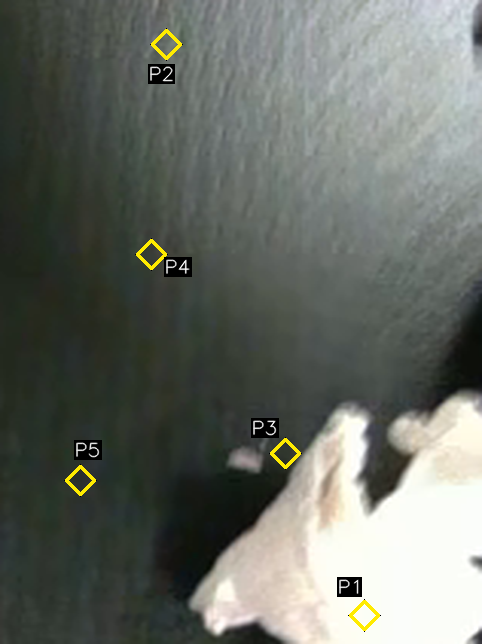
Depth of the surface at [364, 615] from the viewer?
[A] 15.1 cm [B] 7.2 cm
A

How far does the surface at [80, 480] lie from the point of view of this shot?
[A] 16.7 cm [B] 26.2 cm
A

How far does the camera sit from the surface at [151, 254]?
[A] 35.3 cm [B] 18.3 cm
B

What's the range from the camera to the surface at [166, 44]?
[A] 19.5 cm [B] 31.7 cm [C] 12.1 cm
A

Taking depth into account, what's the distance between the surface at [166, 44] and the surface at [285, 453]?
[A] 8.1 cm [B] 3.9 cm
A

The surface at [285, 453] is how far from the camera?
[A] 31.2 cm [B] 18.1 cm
B

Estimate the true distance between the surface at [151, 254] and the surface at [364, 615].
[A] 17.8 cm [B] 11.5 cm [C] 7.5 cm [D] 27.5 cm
C

